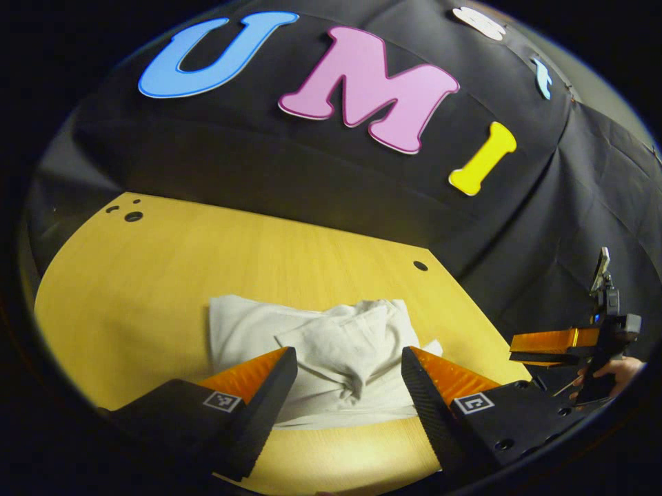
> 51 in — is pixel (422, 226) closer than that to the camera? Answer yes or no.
Yes.
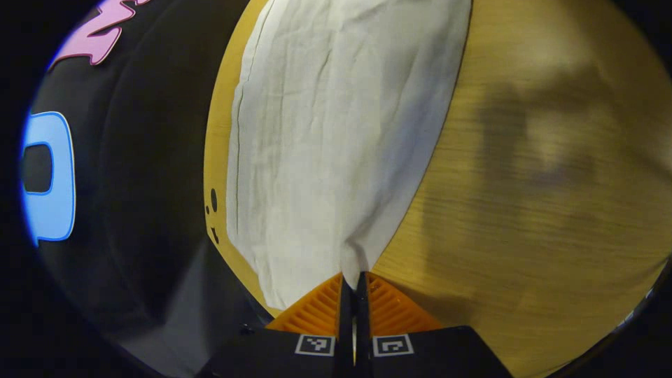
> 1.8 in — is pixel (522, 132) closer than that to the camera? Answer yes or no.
No.
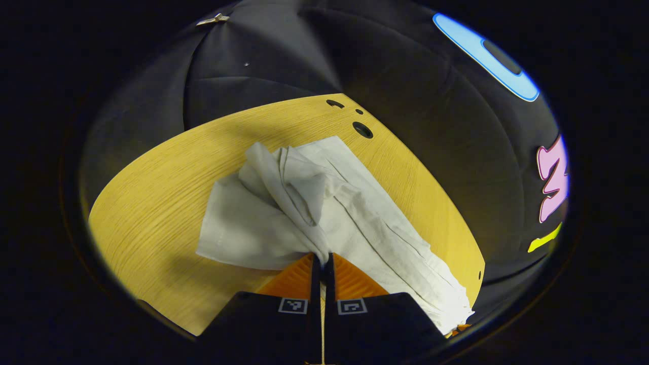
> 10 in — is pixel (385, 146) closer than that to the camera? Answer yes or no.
No.
